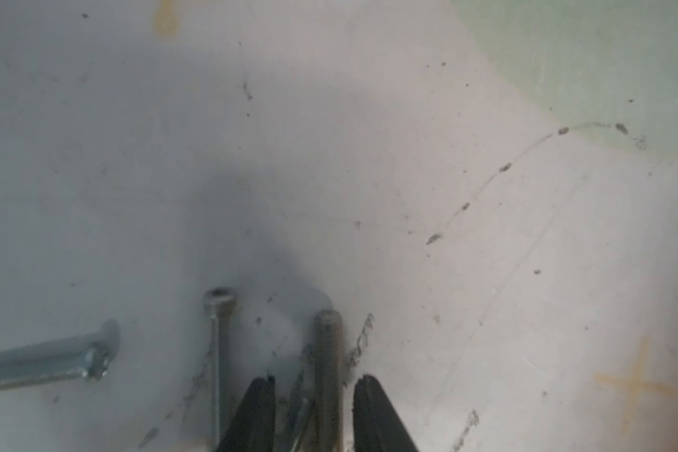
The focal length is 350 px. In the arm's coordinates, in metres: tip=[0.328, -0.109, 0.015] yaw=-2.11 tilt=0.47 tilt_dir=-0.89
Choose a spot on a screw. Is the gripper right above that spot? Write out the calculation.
Screw: at (327, 363)
Spot straight below the gripper: (311, 374)
Gap right in the image ≈ 0.004 m
Gap up in the image ≈ 0.003 m
Image right, in the arm's axes = (cos(yaw), sin(yaw)) = (cos(-2.11), sin(-2.11)) = (-0.513, -0.858)
Image up, in the arm's axes = (-sin(yaw), cos(yaw)) = (0.858, -0.513)
Move = gap right × image right + gap up × image up = 0.004 × (-0.513, -0.858) + 0.003 × (0.858, -0.513) = (0.001, -0.005) m
Target = tip + move = (0.328, -0.109) + (0.001, -0.005) = (0.329, -0.114) m
Length of the move = √(0.001² + (-0.005)²) = 0.005 m
Lined up (within 0.02 m)? 0.005 < 0.02, so yes
